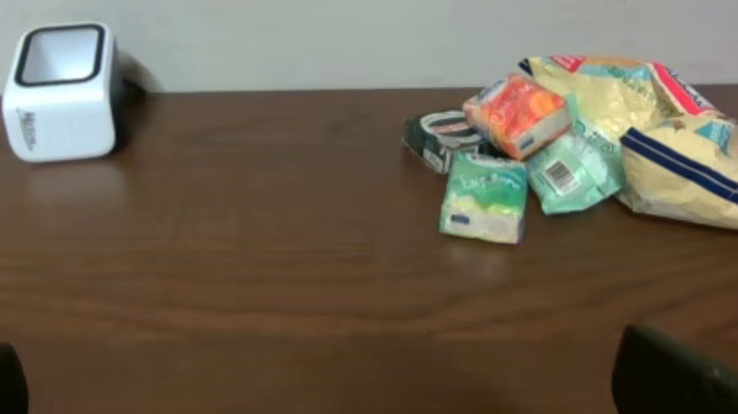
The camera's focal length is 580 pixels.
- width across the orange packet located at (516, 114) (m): 0.056
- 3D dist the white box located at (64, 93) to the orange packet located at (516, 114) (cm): 35.7
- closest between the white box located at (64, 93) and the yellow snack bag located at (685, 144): yellow snack bag
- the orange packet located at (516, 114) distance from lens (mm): 425
